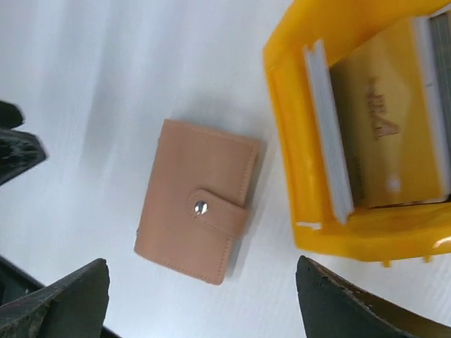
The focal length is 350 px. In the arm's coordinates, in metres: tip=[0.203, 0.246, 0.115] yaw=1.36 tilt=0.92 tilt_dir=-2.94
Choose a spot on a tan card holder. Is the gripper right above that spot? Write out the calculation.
Tan card holder: pixel (195, 214)
Spot straight below the gripper: (276, 240)
Offset right in the picture ≈ -0.053 m
Offset up in the picture ≈ 0.016 m
Picture right, in the arm's axes = (cos(yaw), sin(yaw)) = (cos(1.36), sin(1.36)) = (0.209, 0.978)
Picture up, in the arm's axes = (-sin(yaw), cos(yaw)) = (-0.978, 0.209)
Move = offset right × picture right + offset up × picture up = -0.053 × (0.209, 0.978) + 0.016 × (-0.978, 0.209) = (-0.027, -0.048) m
New position = tip + move = (0.203, 0.246) + (-0.027, -0.048) = (0.176, 0.198) m
Distance to move = √((-0.027)² + (-0.048)²) = 0.055 m
Lined up (within 0.02 m)? 0.055 ≥ 0.02, so no
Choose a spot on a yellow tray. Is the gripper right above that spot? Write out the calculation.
Yellow tray: pixel (425, 230)
Spot straight below the gripper: (276, 240)
Offset right in the picture ≈ 0.082 m
Offset up in the picture ≈ 0.017 m
Picture right, in the arm's axes = (cos(yaw), sin(yaw)) = (cos(1.36), sin(1.36)) = (0.209, 0.978)
Picture up, in the arm's axes = (-sin(yaw), cos(yaw)) = (-0.978, 0.209)
Move = offset right × picture right + offset up × picture up = 0.082 × (0.209, 0.978) + 0.017 × (-0.978, 0.209) = (0.001, 0.084) m
New position = tip + move = (0.203, 0.246) + (0.001, 0.084) = (0.204, 0.330) m
Distance to move = √(0.001² + 0.084²) = 0.084 m
Lined up (within 0.02 m)? 0.084 ≥ 0.02, so no
